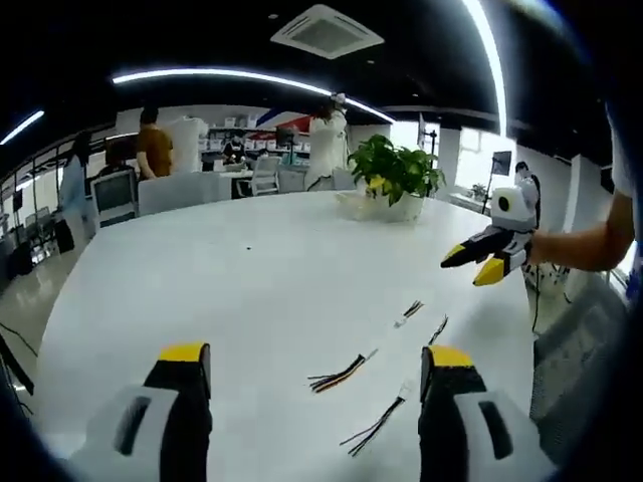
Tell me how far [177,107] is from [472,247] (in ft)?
21.265

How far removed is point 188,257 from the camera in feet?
1.311

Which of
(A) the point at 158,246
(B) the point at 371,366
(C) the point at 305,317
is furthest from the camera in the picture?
(A) the point at 158,246

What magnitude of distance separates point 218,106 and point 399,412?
6.510m

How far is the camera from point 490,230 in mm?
254

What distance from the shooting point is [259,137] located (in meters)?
5.103

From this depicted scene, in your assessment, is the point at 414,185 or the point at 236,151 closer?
the point at 414,185

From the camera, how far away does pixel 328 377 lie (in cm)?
18.9

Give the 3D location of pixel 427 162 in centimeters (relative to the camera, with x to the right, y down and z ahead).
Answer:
(38.8, -31.4, 64.4)

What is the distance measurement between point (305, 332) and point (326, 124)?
5.575 feet

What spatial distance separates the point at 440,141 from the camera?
4296mm

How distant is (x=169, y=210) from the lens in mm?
778

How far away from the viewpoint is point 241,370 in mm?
185

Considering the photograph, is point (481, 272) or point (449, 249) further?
point (449, 249)

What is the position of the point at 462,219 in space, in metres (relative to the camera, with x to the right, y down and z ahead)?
(0.818, -0.173, 1.002)

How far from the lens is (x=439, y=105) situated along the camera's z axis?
139.74 inches

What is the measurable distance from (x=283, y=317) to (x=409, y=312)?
0.184m
